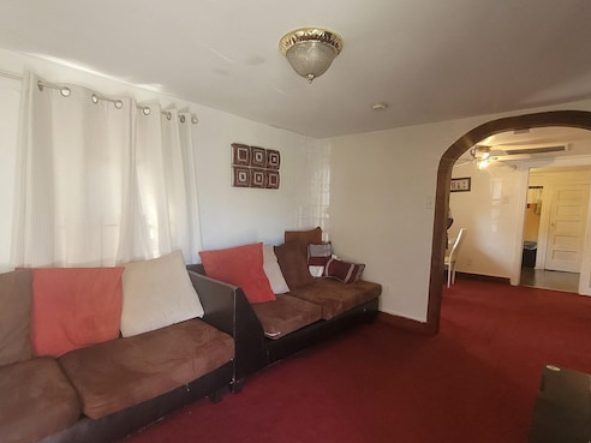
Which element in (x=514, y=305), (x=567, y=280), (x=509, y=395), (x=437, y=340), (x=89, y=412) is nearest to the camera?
(x=89, y=412)

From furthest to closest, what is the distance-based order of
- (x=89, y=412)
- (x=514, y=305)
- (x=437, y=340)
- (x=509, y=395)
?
(x=514, y=305) → (x=437, y=340) → (x=509, y=395) → (x=89, y=412)

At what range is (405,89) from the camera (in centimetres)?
228

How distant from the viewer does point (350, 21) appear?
1.45 metres

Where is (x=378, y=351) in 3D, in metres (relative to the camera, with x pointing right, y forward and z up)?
(0.76, 2.75, -1.21)

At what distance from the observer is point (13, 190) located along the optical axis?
71.4 inches

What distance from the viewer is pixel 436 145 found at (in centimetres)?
316

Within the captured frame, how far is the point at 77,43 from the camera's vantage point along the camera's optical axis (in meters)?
1.70

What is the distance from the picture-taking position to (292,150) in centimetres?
374

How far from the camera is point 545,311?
3.97 meters

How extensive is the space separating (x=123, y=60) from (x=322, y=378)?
2.59 metres

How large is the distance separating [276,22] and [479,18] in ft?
3.02

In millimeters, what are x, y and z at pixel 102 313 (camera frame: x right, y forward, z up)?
(-1207, 1813, -581)

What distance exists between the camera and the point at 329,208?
4021 mm

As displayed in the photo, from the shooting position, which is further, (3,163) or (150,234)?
(150,234)

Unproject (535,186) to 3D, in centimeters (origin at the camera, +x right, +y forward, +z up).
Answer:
(516, 671, 73)

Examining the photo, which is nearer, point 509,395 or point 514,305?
point 509,395

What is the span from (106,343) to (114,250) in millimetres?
732

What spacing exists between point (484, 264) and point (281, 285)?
4.50m

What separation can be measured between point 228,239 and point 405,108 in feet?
6.79

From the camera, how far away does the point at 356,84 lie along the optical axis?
220 cm

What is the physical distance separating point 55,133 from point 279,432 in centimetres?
234
